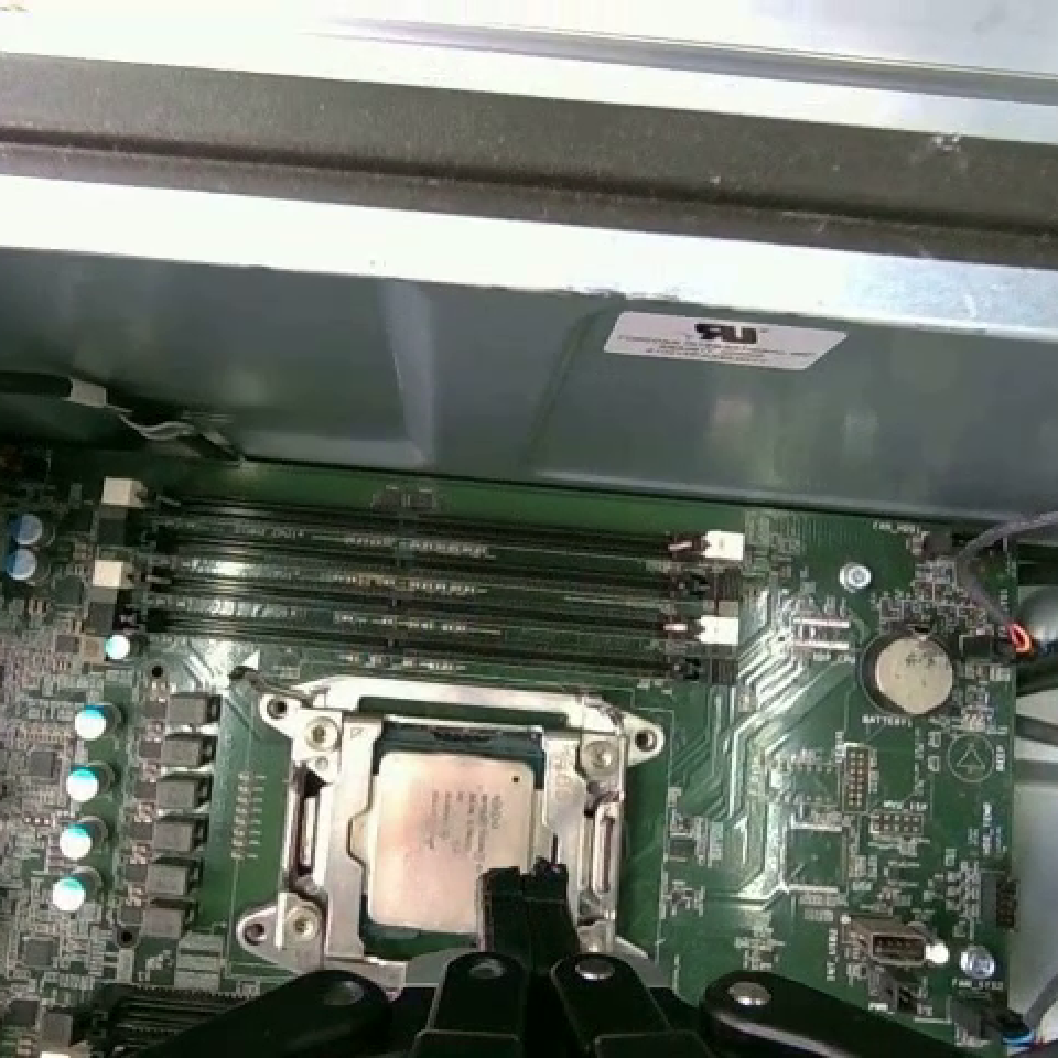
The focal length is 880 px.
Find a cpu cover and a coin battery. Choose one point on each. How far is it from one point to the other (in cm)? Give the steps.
Cpu cover: at (307, 814), depth ≈ 21.5 cm
Coin battery: at (902, 673), depth ≈ 21.9 cm
Gap across the image ≈ 15.3 cm
Depth gap = 21.9 - 21.5 = 0.4 cm
Straight-line distance = sqrt(gap across the image^2 + depth gap^2) = sqrt(15.3^2 + 0.4^2) = 15.3 cm
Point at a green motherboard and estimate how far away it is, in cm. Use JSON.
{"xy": [810, 772], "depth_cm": 22.2}
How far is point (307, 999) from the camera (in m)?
0.100
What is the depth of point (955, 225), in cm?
8.1
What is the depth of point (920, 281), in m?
0.081
